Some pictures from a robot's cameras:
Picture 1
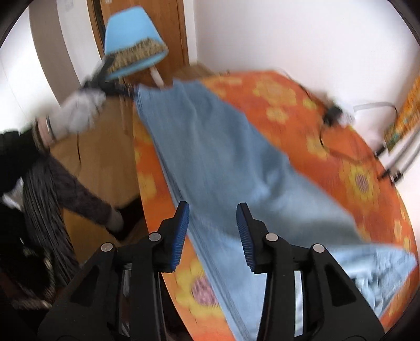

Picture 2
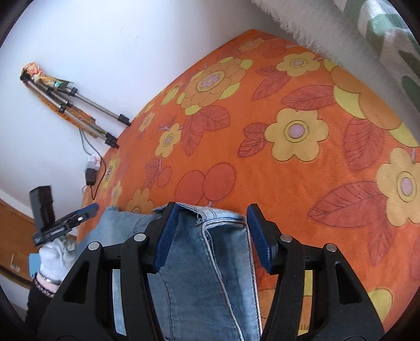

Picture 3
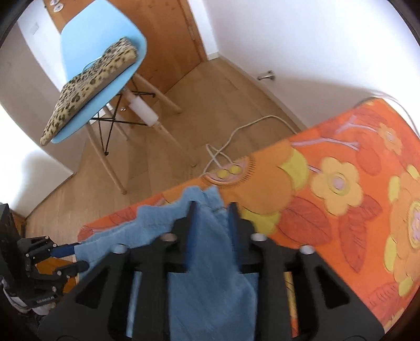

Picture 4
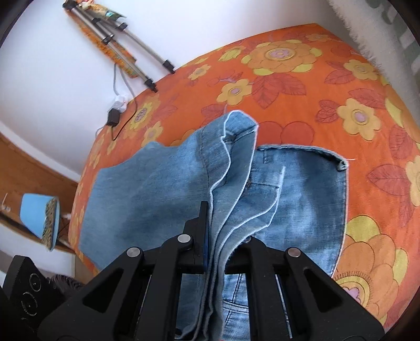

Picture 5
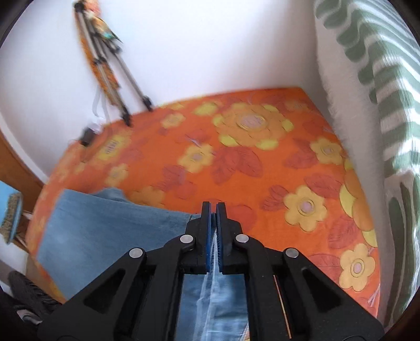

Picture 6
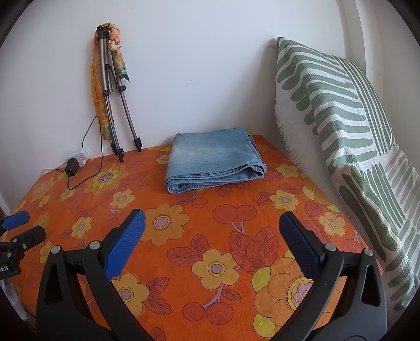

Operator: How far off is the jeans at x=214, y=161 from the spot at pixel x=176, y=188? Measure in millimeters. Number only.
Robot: 116
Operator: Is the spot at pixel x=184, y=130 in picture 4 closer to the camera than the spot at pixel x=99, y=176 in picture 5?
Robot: yes
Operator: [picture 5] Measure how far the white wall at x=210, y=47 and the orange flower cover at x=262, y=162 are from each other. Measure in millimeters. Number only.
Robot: 339
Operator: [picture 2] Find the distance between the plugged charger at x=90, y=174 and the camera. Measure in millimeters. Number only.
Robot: 543
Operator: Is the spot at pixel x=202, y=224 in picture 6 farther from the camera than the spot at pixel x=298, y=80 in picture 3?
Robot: no
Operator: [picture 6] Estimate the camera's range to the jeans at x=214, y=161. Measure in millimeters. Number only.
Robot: 410
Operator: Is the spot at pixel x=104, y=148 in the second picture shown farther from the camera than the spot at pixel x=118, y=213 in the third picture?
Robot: yes
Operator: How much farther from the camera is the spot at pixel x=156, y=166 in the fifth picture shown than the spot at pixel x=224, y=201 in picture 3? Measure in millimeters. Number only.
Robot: 162
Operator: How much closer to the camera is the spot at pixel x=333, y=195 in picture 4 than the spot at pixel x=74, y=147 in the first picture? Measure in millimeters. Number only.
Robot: 876
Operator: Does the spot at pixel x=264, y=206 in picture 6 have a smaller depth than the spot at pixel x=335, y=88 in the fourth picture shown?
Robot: no
